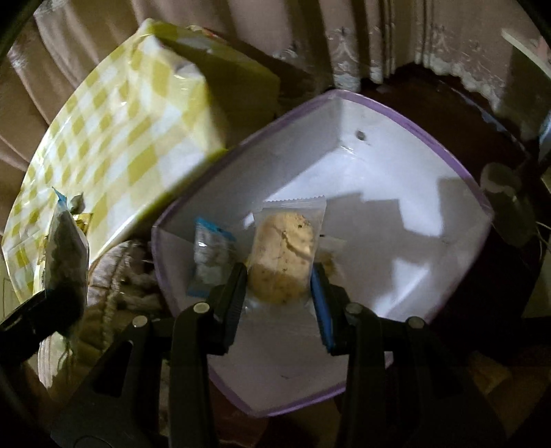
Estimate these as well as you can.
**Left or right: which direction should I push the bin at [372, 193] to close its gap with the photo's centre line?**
left

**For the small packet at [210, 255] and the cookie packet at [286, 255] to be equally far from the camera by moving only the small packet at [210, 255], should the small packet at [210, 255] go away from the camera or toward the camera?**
toward the camera

